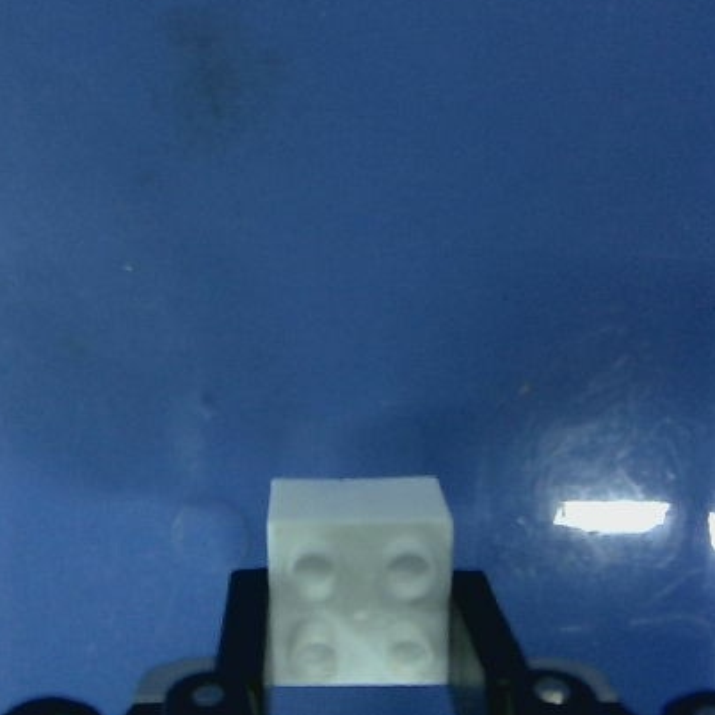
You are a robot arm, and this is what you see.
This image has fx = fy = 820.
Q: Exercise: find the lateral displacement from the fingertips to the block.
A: Left: 0.3 cm
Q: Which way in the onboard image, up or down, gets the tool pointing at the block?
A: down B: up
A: B
